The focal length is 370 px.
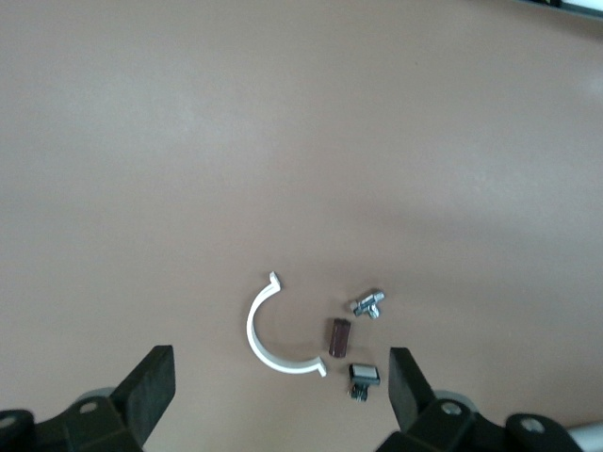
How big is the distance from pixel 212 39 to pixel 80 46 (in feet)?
0.657

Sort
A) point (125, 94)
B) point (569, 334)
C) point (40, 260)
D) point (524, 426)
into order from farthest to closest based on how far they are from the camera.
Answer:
point (569, 334) → point (40, 260) → point (125, 94) → point (524, 426)

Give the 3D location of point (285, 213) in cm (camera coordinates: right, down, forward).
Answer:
(-3.0, -2.7, 59.7)

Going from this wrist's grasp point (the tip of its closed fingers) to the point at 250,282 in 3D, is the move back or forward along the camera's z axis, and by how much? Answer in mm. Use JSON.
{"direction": "forward", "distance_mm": 451}

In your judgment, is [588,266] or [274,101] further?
[588,266]

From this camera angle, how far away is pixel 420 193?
0.595 metres

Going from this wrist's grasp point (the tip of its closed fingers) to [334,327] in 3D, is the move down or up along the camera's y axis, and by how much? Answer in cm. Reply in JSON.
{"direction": "down", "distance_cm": 10.2}

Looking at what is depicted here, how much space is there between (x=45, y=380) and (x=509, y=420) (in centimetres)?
77.4

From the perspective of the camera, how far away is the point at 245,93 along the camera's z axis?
564 millimetres

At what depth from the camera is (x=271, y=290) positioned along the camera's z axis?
1.993 ft

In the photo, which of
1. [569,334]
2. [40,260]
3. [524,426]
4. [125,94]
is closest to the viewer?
[524,426]

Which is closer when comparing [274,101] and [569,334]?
[274,101]

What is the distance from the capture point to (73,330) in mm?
625

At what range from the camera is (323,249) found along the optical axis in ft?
1.993

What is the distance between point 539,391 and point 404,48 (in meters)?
0.645

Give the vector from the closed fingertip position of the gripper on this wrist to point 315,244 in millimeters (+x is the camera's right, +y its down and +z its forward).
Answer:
(28, -39, 442)

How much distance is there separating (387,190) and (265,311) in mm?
288

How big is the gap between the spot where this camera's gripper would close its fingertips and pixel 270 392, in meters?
0.539

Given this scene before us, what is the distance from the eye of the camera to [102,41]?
548mm

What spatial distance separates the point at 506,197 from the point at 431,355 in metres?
0.301

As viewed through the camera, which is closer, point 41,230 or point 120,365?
point 41,230

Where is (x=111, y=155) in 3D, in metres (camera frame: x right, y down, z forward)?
(-0.306, -0.118, 0.576)

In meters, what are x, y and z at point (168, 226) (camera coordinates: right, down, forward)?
(-0.223, -0.006, 0.597)

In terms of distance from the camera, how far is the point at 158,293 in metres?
0.616

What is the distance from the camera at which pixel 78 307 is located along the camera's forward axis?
0.618 m

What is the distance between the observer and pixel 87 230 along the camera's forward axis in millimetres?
596

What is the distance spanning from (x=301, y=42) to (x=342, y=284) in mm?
389
